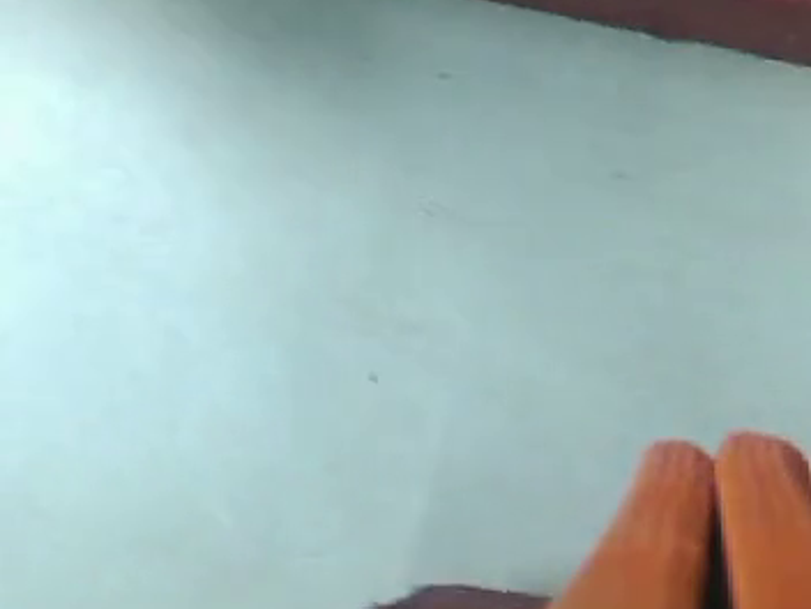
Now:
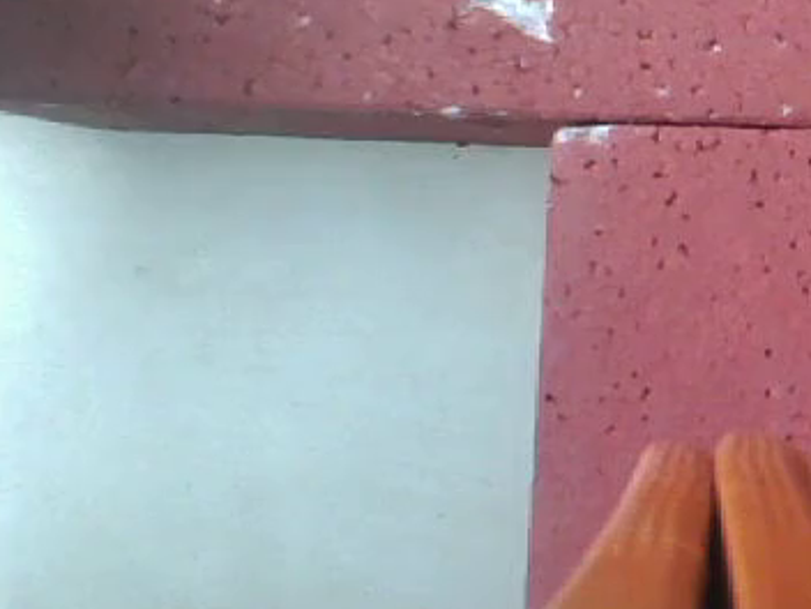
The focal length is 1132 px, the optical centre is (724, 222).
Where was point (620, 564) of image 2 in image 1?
on the gripper
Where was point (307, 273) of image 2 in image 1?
[797, 208]
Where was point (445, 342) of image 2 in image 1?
out of view
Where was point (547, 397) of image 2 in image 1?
out of view
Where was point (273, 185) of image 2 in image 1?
[773, 113]
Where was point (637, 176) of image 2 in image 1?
out of view
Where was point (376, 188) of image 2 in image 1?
out of view
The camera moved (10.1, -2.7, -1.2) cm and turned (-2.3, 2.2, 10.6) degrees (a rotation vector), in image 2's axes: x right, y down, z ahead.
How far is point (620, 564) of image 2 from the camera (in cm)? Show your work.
Same point in image 1: it moves with the camera, so can't triangulate
Estimated depth ≈ 8.9 cm
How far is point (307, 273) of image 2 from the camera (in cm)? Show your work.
Same point in image 1: (797, 208)
Lens distortion: small
Corrected for the turn = (797, 208) rotated by (2.3, -2.2, -10.6) degrees = (746, 154)
Disparity in x = 746 − 307 = 439 px
Pixels from centre = 746 − 724 = 22 px
Depth = (focal length × move right − pixels from centre × move ahead) / disparity = (1132 × 10.1 − 22 × (-1.2)) / 439 = (11433.2 − (-26.4)) / 439 = 11459.6 / 439 = 26.1 cm
